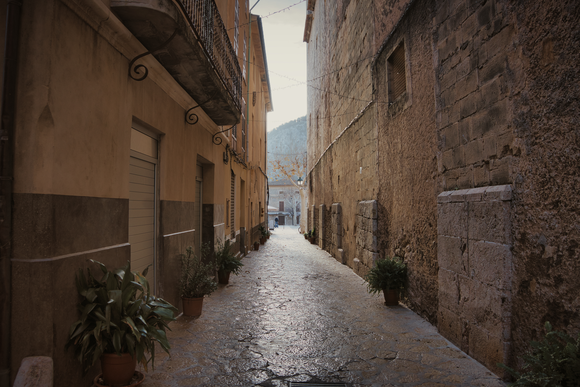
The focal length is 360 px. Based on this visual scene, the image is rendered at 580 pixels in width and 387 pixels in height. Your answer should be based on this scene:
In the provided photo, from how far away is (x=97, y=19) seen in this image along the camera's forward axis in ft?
9.50

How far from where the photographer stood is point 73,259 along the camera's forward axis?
263 cm

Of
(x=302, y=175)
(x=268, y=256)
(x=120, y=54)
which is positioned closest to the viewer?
(x=120, y=54)

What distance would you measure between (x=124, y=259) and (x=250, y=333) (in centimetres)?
183

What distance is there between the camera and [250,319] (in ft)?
16.3

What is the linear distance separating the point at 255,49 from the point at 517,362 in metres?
15.9

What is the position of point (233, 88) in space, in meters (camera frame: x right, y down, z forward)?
(-1.24, -2.28, 7.81)

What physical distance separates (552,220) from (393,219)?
12.4 ft

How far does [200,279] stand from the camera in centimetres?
510

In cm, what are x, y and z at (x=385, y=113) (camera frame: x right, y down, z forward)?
(186, -157, 703)

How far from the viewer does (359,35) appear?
9312 mm

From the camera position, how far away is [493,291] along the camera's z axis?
3.41 metres

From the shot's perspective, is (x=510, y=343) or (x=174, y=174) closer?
(x=510, y=343)

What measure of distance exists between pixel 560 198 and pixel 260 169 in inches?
684

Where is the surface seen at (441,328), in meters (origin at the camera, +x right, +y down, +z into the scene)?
(1.87, 1.67, 4.43)

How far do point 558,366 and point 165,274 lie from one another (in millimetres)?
4151

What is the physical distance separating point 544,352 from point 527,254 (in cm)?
82

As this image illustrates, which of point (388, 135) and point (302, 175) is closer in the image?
point (388, 135)

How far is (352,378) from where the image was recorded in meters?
3.24

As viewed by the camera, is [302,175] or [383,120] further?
[302,175]

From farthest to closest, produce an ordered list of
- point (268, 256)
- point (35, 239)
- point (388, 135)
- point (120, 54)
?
1. point (268, 256)
2. point (388, 135)
3. point (120, 54)
4. point (35, 239)

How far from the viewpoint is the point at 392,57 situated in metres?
6.87

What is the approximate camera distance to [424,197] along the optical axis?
518 centimetres
